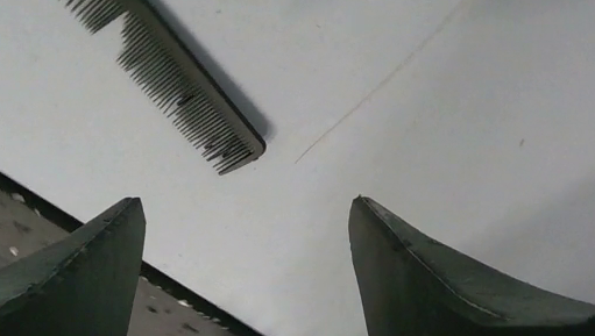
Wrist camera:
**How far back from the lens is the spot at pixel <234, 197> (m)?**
0.233 m

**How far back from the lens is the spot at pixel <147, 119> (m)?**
0.211 m

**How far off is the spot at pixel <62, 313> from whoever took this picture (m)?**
0.080 m

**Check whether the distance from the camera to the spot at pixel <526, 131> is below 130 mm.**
No

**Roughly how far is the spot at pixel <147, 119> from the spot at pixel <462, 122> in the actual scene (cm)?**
13.4 cm

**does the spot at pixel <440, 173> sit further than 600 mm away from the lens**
No

